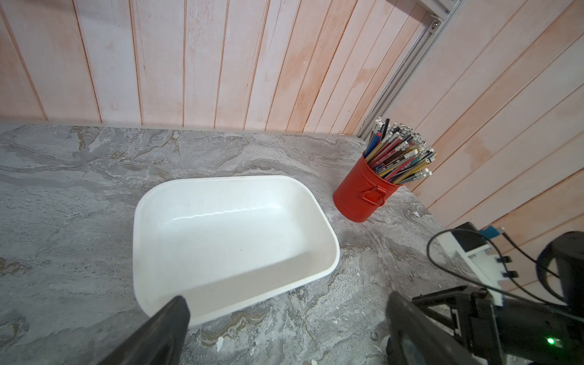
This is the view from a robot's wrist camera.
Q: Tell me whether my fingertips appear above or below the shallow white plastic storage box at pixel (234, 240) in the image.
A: below
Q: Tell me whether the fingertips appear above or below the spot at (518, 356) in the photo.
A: above
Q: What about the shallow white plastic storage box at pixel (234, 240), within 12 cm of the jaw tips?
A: no
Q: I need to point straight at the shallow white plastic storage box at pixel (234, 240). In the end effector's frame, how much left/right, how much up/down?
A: 7.7 cm left; 11.4 cm down
